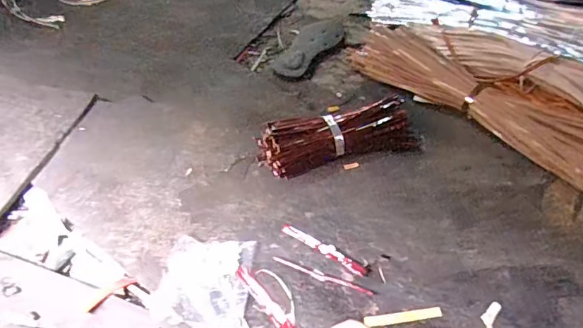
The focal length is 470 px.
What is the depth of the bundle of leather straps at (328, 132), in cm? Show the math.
Endpoints: (256, 157), (409, 123)
Actual span ≈ 26.2 cm
Apparent span = √((409 - 256)² + (157 - 123)²) = 157 px
Depth = focal length · actual span / apparent span = 470 · 26.2 / 157 = 78.4 cm
